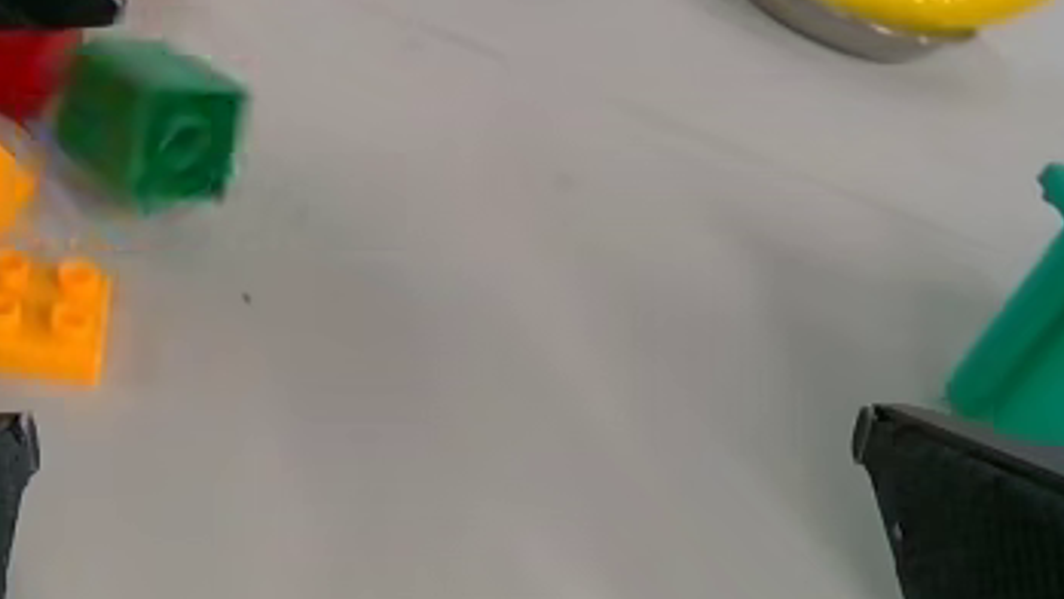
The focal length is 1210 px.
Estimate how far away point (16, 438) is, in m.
0.098
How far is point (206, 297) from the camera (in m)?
0.317
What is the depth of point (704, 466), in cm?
32.8
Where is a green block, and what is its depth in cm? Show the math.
Pixel: (151, 120)
Edges: (131, 199), (169, 48)
Apparent span = √((169 − 131)² + (199 − 48)²) = 156 px
Physical span ≈ 4.3 cm
Depth = focal length × physical span / apparent span = 1210 × 4.3 / 156 = 33.4 cm
